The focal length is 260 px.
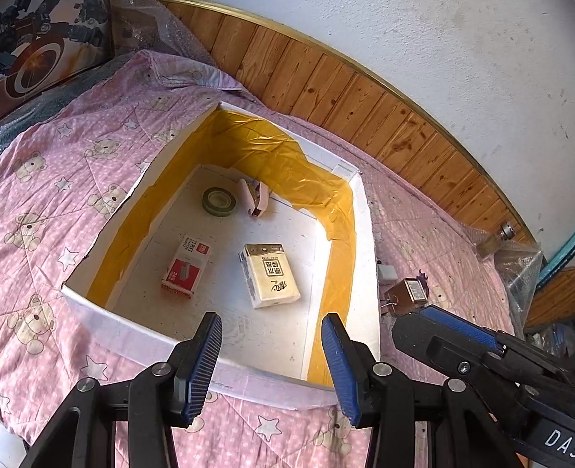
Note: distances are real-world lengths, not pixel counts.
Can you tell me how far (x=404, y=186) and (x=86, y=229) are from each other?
31.22 inches

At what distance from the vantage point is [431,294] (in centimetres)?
48.3

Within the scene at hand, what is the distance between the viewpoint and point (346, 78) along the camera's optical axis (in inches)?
22.86

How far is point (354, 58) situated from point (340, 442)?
0.761 m

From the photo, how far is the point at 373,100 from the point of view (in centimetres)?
60.8

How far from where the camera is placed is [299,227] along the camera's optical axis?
0.415m

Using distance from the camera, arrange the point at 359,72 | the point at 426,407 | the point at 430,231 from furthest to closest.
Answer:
the point at 430,231
the point at 359,72
the point at 426,407

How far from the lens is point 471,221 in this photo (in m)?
0.791

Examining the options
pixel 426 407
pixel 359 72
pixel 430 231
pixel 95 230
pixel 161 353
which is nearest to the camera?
pixel 426 407

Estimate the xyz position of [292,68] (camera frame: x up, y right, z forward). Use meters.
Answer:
(0.430, 0.019, 0.585)

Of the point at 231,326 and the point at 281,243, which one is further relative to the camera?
the point at 281,243

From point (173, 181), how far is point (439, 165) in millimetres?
738

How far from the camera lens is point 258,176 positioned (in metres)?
0.402

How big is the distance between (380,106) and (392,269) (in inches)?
17.55

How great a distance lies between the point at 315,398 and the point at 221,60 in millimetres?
752

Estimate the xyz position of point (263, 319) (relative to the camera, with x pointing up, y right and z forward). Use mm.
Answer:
(-99, -27, 290)

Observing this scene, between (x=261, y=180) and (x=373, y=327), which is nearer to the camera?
(x=373, y=327)

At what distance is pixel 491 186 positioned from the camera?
0.677 meters

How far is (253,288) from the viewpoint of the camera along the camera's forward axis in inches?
11.46

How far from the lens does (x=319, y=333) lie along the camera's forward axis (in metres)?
0.283

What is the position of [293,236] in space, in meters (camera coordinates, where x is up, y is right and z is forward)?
(-0.004, 0.009, 0.397)

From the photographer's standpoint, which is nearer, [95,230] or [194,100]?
[95,230]

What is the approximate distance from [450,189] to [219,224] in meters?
0.748
